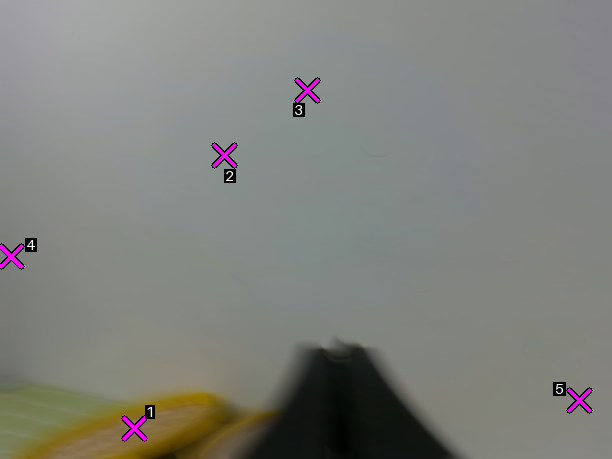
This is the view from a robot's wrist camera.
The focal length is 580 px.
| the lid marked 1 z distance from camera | 86 centimeters |
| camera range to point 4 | 102 centimeters |
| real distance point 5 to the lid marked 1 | 61 centimeters |
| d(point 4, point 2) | 50 centimeters |
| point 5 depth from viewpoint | 63 centimeters |
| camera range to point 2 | 77 centimeters |
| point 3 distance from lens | 69 centimeters |
